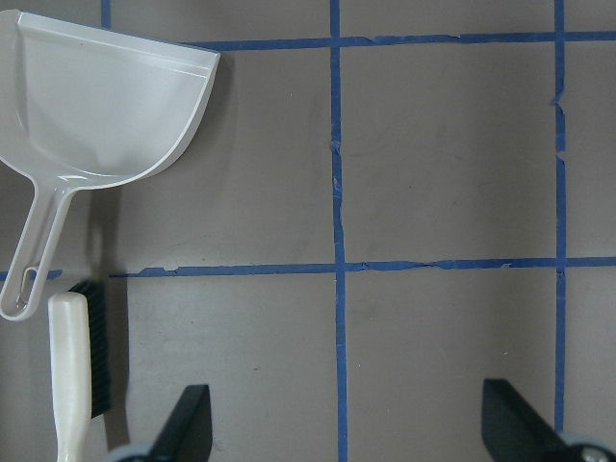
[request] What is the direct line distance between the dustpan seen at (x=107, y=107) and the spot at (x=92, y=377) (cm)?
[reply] 28.7 cm
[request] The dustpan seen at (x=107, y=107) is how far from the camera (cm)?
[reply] 47.2 cm
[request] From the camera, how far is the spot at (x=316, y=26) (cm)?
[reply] 46.5 cm
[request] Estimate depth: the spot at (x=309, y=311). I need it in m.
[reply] 0.484 m
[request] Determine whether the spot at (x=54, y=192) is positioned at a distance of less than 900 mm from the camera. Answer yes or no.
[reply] Yes
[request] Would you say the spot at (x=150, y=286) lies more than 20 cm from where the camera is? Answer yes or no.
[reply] Yes
